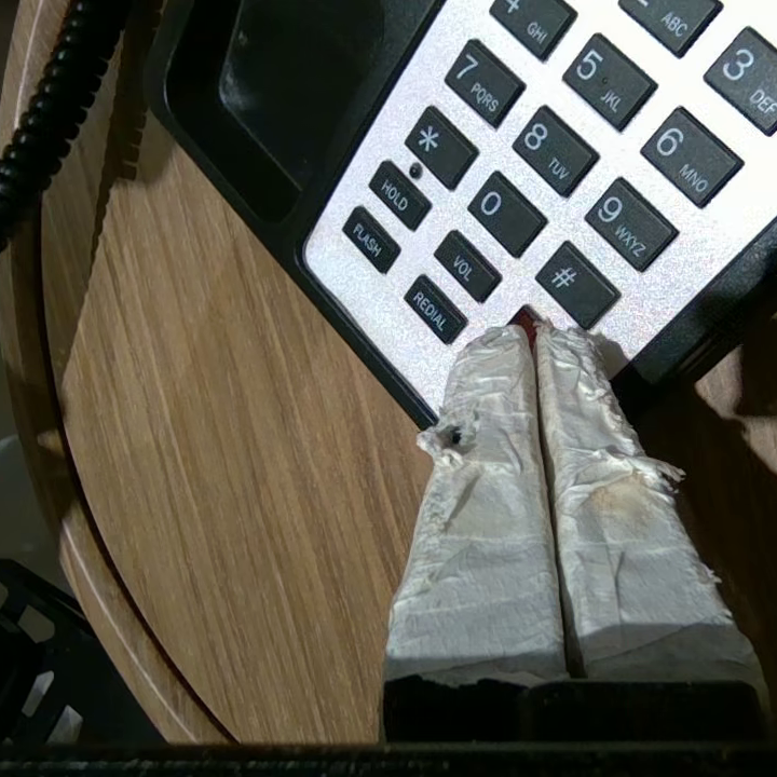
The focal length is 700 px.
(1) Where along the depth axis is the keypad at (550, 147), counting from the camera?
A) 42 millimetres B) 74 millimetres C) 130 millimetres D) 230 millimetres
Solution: C)
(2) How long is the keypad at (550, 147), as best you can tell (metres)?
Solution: 0.015 metres.
